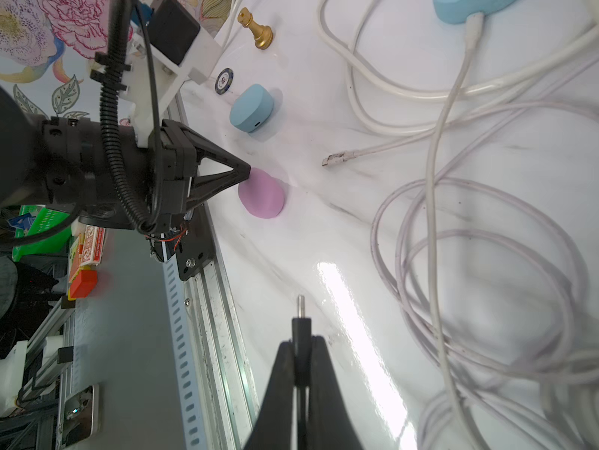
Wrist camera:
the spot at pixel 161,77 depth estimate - 16 cm
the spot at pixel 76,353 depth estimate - 54 cm
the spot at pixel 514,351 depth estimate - 15 cm
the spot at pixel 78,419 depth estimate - 44 cm
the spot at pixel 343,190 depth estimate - 23 cm
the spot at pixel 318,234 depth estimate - 24 cm
